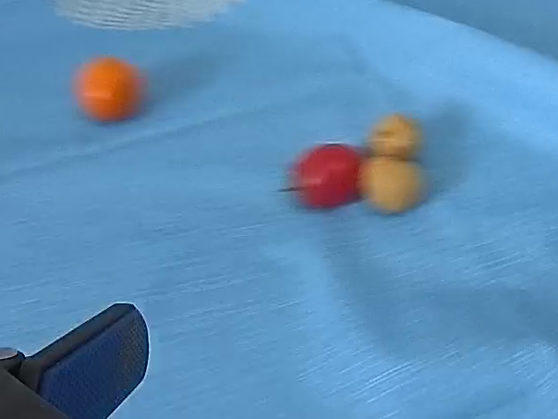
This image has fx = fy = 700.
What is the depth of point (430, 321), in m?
0.258
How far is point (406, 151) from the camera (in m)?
0.321
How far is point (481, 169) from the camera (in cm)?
32.4
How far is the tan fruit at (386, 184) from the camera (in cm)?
30.6
